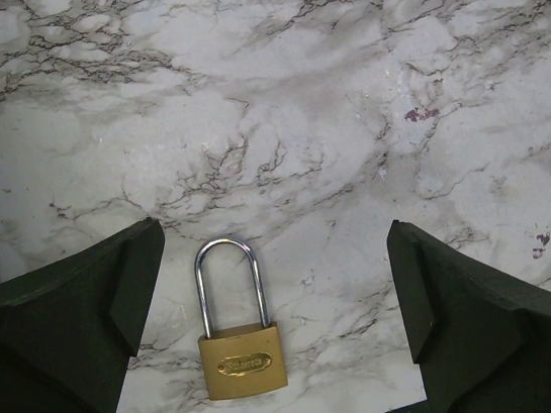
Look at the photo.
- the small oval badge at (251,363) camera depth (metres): 0.277
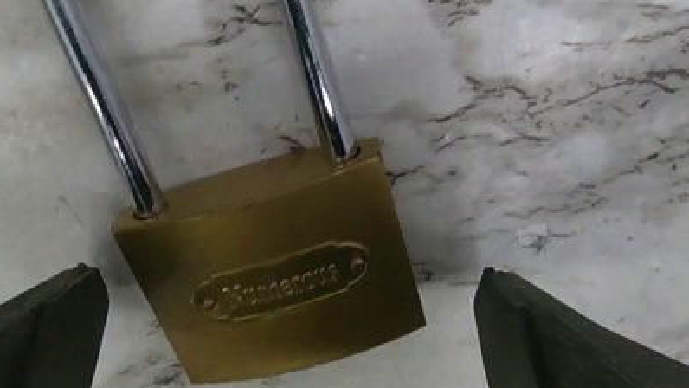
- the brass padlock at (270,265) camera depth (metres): 0.139
